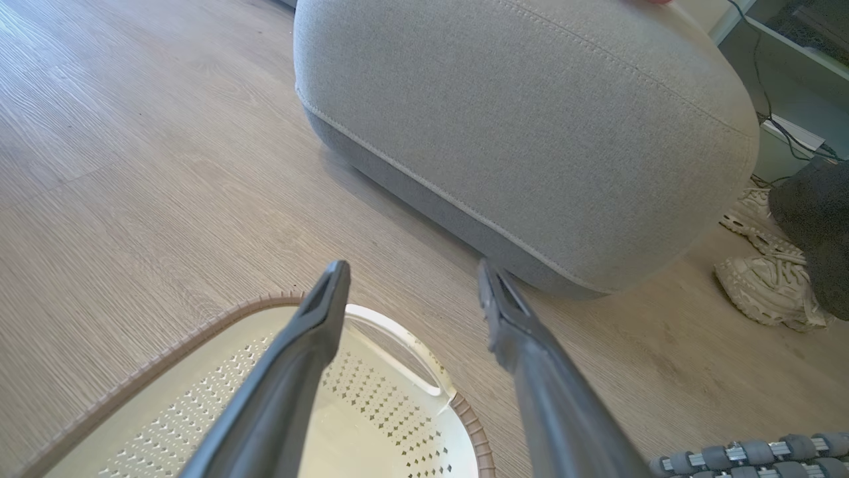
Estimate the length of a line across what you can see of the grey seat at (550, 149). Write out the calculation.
Real span ≈ 51.6 cm
Endpoints: (332, 149), (758, 149)
Span in pixels = 758 − 332 = 426 px
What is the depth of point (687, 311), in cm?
61.6
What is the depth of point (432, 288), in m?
0.485
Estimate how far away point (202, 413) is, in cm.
24.3
